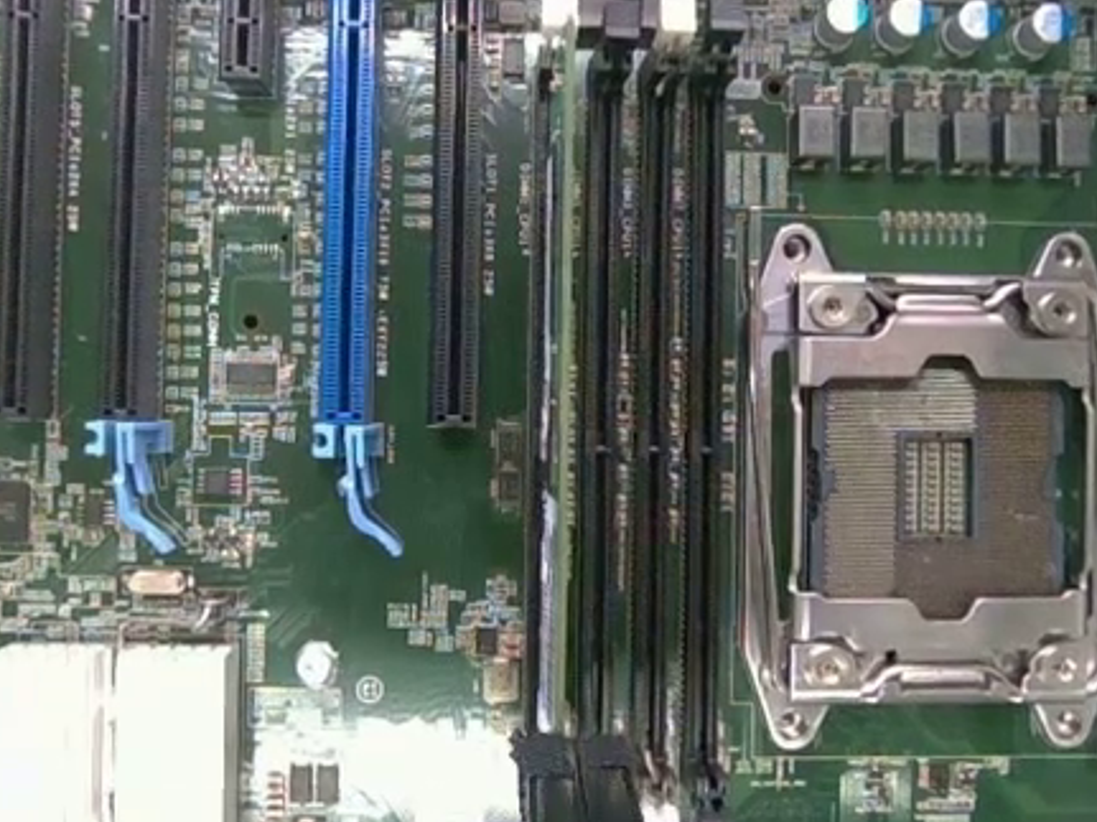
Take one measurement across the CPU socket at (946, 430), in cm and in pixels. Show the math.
Actual size ≈ 8.3 cm
Opposite edges: (946, 276), (946, 701)
Size in the image = 701 − 276 = 425 px
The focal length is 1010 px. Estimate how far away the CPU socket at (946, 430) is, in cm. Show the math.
Distance from the camera = focal length × actual size / size in the image = 1010 × 8.3 / 425 = 19.7 cm
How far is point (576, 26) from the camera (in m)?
0.18
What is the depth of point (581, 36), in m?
0.19
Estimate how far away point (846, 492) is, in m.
0.20
